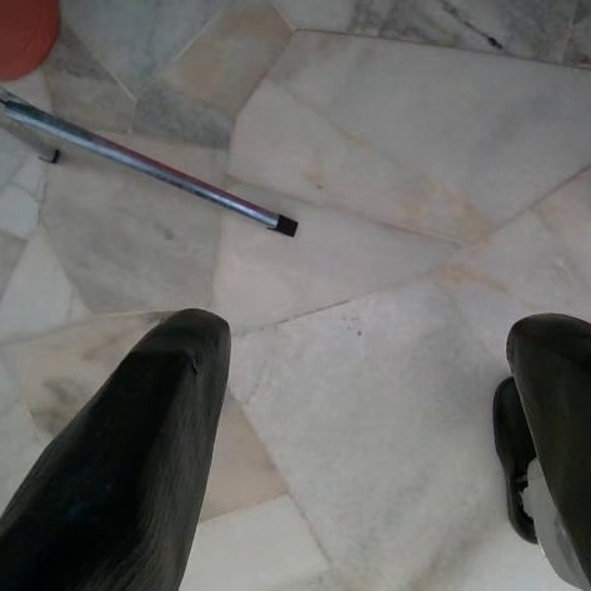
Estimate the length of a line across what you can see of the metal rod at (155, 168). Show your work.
True span ≈ 34.9 cm
Opposite edges: (4, 105), (295, 228)
Apparent span = √((295 - 4)² + (228 - 105)²) = 316 px
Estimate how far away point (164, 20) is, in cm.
77.1
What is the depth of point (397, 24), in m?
0.693
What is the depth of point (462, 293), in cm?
65.7
